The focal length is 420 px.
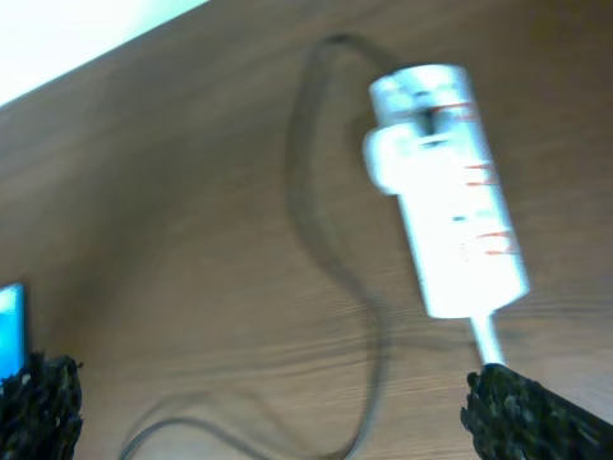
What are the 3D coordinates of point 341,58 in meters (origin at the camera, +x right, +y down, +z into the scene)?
(0.034, -0.169, 0.410)

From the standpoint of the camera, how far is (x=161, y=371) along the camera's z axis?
15.84 inches

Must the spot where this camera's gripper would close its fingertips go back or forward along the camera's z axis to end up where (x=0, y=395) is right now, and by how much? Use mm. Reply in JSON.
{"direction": "back", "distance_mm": 25}

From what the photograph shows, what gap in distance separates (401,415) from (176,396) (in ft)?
0.687

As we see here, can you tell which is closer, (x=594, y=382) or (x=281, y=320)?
(x=594, y=382)

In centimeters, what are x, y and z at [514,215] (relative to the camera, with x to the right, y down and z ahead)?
(16.3, -1.2, 33.6)

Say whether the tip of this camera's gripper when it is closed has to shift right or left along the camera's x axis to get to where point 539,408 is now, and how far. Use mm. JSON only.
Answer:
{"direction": "right", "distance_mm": 47}

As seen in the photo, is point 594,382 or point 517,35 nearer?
point 594,382

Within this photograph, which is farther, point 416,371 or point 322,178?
point 322,178

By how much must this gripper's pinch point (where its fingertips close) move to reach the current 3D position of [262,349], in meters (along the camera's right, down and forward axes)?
(-0.034, 0.074, 0.281)

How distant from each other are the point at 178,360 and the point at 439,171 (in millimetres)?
295

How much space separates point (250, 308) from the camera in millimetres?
387

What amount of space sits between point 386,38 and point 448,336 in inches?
10.90

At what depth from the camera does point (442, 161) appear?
30.7cm

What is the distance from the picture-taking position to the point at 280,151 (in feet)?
1.344

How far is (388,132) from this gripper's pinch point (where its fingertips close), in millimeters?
258

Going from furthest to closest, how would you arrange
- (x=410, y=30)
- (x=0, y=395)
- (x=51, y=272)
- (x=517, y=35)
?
(x=51, y=272) > (x=410, y=30) > (x=517, y=35) > (x=0, y=395)

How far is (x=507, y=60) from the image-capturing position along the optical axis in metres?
0.361

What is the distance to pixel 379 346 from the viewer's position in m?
0.347

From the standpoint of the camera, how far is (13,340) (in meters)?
0.459

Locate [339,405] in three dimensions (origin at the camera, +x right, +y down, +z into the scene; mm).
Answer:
(27, 146, 347)

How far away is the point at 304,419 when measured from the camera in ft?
1.160

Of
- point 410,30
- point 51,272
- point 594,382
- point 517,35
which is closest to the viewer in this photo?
point 594,382

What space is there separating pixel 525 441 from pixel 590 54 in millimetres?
369

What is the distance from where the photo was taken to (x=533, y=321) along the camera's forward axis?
31.8 centimetres

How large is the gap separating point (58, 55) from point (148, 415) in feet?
1.451

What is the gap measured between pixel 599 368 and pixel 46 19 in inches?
24.24
